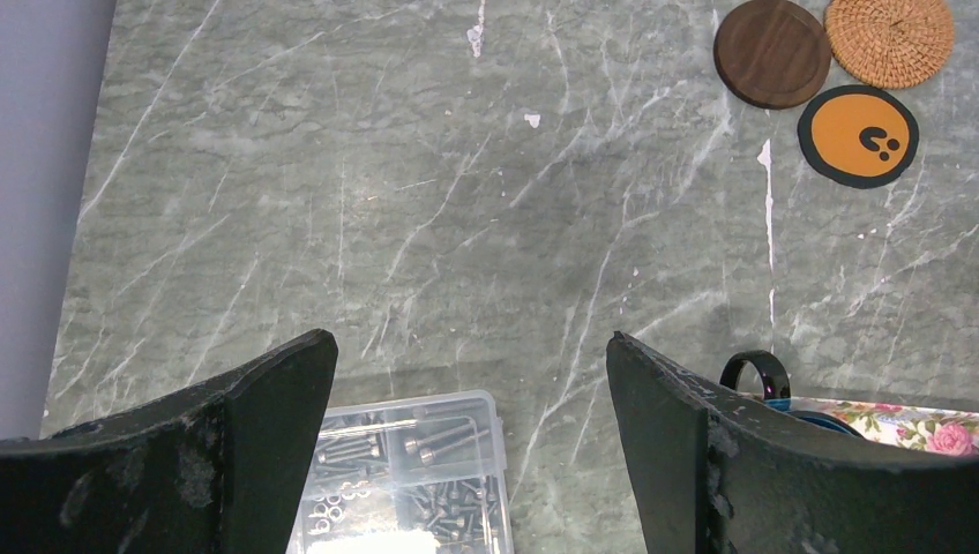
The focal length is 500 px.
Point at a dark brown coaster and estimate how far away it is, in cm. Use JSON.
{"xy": [772, 54], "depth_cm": 38.0}
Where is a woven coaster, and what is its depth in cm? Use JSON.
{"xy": [891, 35], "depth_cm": 38.5}
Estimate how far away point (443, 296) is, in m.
0.354
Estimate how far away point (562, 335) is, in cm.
35.3
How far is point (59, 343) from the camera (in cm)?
34.3
